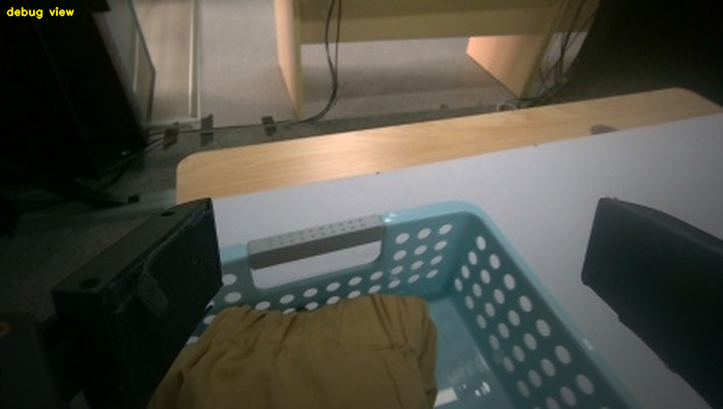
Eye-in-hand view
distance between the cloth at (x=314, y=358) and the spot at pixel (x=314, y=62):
6.8 feet.
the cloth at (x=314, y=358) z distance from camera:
0.6 feet.
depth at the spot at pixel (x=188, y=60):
6.6 feet.
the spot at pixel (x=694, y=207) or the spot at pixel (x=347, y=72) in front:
The spot at pixel (x=694, y=207).
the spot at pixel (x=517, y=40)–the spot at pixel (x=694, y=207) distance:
5.7 feet.
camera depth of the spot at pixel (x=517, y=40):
6.1 feet.
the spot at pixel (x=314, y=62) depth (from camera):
6.7 feet.
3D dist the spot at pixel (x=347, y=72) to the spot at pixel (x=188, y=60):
2.8 feet.
